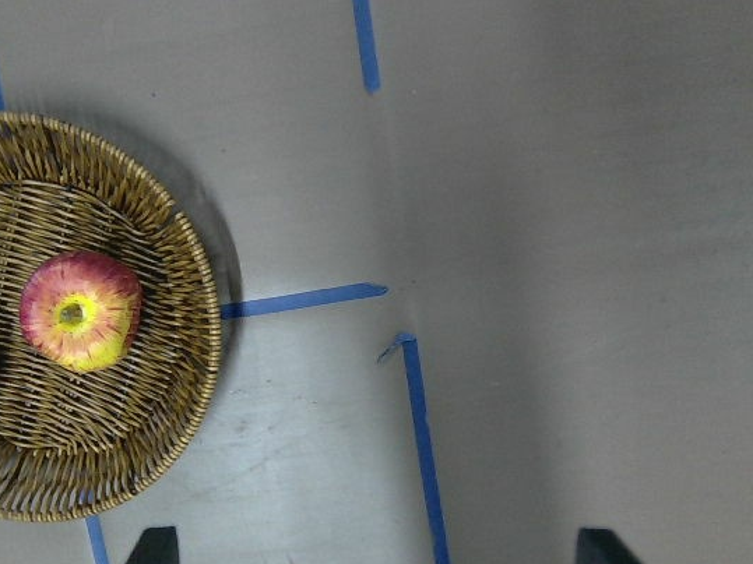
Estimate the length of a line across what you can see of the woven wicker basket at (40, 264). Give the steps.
Actual size ≈ 24.9 cm
Edge pixels: (40, 117), (40, 520)
Size in the image = 520 - 117 = 403 px
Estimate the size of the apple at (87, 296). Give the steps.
Actual size ≈ 6.6 cm
Edge pixels: (55, 361), (108, 256)
Size in the image = √((108 - 55)² + (361 - 256)²) = 118 px
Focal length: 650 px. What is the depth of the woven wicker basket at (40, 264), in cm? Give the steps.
Depth = focal length · actual size / size in the image = 650 · 24.9 / 403 = 40.2 cm
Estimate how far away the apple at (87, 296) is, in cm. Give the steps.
Depth = focal length · actual size / size in the image = 650 · 6.6 / 118 = 36.4 cm
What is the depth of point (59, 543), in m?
0.467
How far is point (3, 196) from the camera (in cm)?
41.5
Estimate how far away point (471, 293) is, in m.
0.416
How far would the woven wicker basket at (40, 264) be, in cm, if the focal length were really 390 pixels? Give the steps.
Depth = focal length · actual size / size in the image = 390 · 24.9 / 403 = 24.1 cm
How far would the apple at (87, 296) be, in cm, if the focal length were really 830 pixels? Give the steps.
Depth = focal length · actual size / size in the image = 830 · 6.6 / 118 = 46.4 cm
